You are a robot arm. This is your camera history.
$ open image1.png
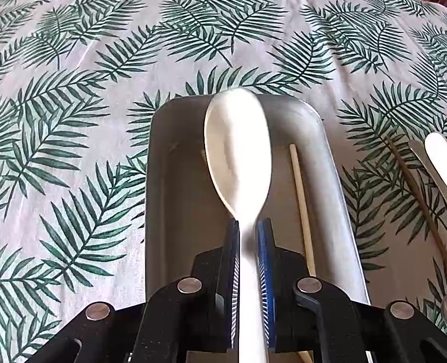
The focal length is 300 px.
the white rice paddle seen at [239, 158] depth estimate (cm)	14.3
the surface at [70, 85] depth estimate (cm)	28.3
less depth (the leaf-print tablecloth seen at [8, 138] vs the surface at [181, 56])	leaf-print tablecloth seen at [8, 138]
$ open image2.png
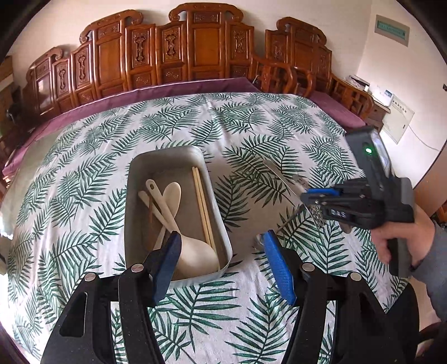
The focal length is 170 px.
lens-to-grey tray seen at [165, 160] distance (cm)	28.4
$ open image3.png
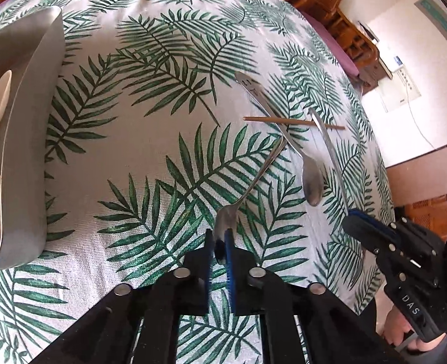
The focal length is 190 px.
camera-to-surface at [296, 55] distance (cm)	26.4
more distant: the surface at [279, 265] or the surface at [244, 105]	surface at [244, 105]
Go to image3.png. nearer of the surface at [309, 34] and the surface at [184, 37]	surface at [184, 37]
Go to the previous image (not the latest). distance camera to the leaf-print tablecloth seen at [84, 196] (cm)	26.1
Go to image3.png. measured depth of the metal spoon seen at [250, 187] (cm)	15.5
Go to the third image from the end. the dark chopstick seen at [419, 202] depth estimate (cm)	23.2
